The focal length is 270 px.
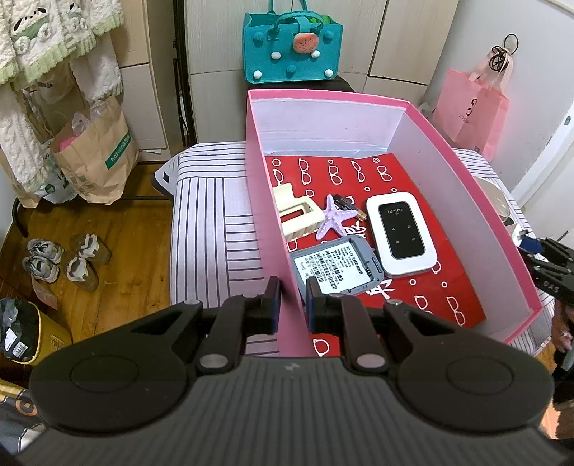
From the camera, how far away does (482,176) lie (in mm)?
433

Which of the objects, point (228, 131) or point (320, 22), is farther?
point (228, 131)

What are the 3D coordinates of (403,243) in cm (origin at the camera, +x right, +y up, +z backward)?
(11.5, -2.1, -25.7)

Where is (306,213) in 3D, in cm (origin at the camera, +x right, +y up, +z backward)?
(1.6, 0.9, -27.6)

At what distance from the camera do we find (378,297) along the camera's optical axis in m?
0.235

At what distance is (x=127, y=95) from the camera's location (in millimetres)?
904

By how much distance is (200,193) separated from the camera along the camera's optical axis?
12.05 inches

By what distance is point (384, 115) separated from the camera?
31.3 cm

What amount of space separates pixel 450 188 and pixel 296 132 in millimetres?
191

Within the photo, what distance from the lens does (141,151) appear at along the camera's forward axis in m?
1.159

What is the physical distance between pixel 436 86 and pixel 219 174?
1202 millimetres

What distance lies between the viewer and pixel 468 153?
473mm

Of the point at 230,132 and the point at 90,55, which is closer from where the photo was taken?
the point at 90,55

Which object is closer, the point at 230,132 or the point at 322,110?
the point at 322,110

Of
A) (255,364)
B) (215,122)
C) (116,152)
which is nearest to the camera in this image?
(255,364)

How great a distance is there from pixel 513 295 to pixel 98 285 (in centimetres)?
119.2

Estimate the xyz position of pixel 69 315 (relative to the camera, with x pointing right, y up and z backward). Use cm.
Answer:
(-87.7, -36.8, -74.2)

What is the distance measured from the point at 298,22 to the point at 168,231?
0.910m

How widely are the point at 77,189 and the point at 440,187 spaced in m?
1.104

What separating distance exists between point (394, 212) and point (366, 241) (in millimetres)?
47

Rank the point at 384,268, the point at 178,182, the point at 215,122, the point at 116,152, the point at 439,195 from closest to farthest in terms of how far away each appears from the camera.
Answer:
the point at 384,268, the point at 439,195, the point at 178,182, the point at 116,152, the point at 215,122

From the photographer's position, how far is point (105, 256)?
2.956 ft

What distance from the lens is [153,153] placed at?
1.180m
